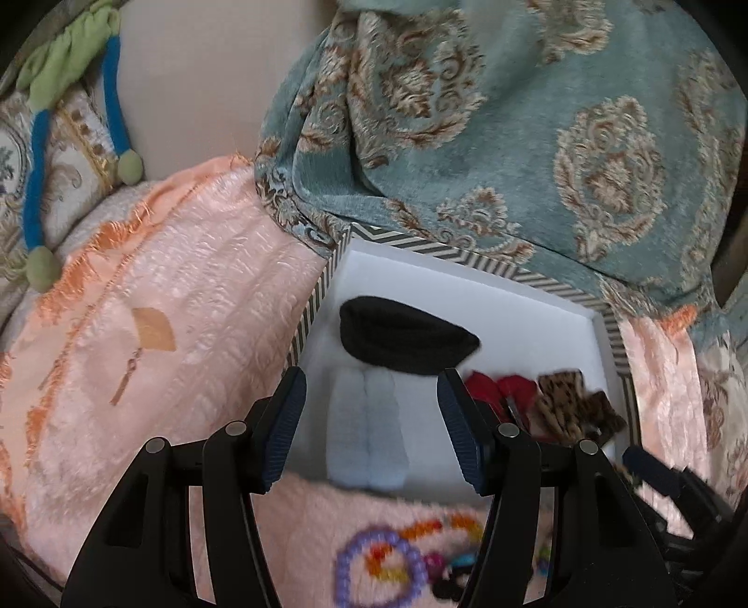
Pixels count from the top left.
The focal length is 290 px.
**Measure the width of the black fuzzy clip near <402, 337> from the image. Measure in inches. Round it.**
2 in

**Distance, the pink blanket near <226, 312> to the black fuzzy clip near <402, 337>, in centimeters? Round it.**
16 cm

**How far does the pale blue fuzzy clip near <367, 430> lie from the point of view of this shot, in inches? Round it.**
6 in

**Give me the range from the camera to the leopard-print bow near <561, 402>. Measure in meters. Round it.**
0.19 m

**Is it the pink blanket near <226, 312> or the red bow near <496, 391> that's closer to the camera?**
The red bow

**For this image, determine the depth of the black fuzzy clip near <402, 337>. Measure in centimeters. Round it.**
20 cm

